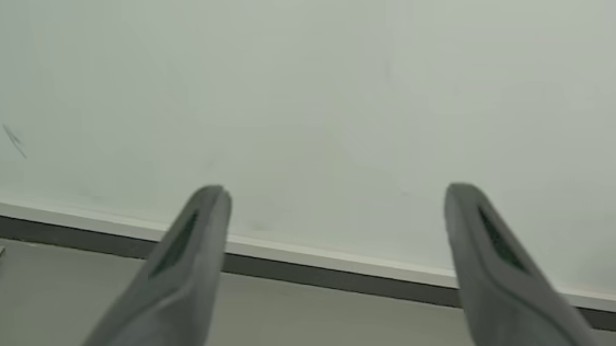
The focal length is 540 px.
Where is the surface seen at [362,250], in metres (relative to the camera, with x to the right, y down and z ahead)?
(0.083, 0.117, 0.811)

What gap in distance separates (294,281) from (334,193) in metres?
0.173

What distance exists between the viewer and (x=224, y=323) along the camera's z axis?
29.69 inches

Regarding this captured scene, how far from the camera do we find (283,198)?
2.517 ft

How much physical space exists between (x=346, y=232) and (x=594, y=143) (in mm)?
366

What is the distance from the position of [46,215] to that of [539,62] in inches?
27.67

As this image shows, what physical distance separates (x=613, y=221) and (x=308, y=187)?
0.456 meters

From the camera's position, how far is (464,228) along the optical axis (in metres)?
0.091

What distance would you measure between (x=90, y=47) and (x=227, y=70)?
0.170 m

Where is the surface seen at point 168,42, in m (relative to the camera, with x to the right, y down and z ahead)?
(-0.170, -0.161, 0.655)

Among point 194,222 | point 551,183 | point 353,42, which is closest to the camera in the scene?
point 194,222

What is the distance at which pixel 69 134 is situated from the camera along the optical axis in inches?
28.35

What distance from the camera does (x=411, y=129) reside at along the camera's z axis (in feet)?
2.321

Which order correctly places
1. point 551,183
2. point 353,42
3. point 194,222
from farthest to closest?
point 551,183, point 353,42, point 194,222

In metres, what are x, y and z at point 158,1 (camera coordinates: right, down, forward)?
(-0.176, -0.203, 0.630)

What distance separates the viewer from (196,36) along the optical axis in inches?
25.58

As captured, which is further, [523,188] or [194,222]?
[523,188]

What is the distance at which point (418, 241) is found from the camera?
2.633ft

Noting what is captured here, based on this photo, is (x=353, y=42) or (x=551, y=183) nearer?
(x=353, y=42)

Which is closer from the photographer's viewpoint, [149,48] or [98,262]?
[149,48]

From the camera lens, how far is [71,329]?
2.277 feet

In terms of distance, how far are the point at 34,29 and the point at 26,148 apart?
17.3 centimetres

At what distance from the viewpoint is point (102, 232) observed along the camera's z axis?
31.08 inches
